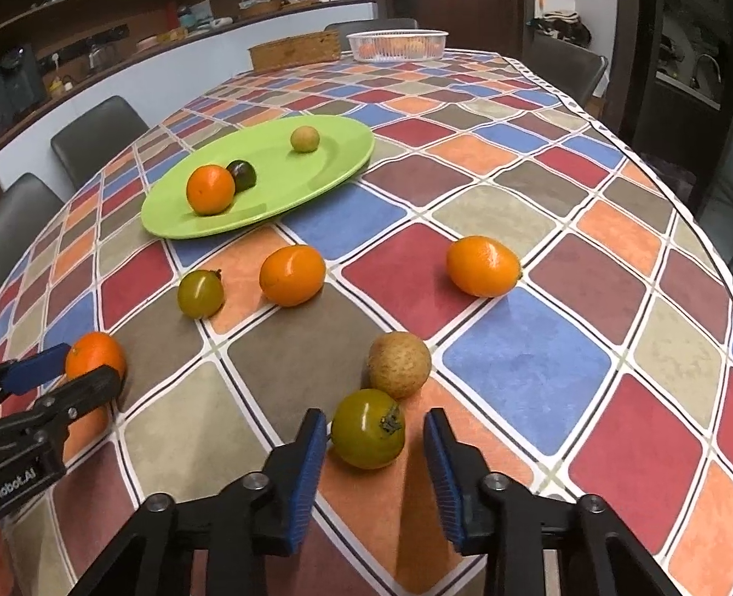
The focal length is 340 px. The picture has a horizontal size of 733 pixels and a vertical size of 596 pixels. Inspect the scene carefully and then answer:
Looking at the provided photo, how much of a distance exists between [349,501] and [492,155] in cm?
29.4

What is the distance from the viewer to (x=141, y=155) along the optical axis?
1.499 ft

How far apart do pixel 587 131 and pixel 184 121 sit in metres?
0.70

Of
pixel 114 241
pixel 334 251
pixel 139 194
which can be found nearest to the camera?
pixel 334 251

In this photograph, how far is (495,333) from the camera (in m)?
0.15

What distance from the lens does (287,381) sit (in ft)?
0.48

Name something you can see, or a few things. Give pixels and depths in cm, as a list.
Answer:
- orange citrus (292, 275): 16.0 cm
- brown rough-skinned fruit (399, 364): 12.2 cm
- green tomato (368, 429): 10.7 cm

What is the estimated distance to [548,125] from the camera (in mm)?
344

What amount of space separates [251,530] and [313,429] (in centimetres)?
4.6

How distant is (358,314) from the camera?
0.554 feet

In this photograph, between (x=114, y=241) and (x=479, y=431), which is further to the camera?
(x=114, y=241)

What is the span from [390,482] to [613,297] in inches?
6.33

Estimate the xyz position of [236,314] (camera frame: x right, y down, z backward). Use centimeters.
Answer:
(-7.2, 0.9, -17.8)

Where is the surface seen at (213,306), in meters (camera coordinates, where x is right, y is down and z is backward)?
(-0.084, 0.004, -0.172)

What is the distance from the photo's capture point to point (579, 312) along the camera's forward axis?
0.16 meters

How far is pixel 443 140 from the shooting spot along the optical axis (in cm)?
30.4

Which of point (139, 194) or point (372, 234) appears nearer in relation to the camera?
point (372, 234)

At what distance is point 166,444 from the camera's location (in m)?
0.13
